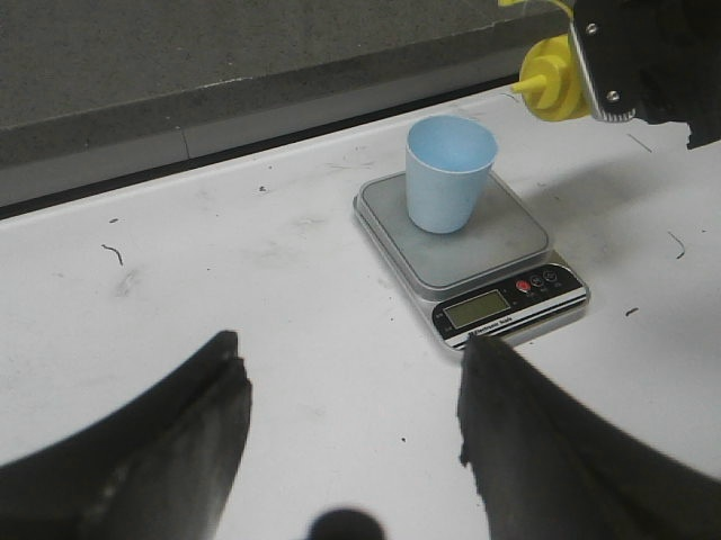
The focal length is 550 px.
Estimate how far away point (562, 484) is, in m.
0.076
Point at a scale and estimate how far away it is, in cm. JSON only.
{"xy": [496, 242], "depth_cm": 48.9}
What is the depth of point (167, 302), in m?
0.479
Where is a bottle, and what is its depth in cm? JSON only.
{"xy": [548, 84], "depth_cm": 40.1}
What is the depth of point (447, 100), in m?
0.713
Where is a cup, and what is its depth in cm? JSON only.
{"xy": [451, 174], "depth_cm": 42.6}
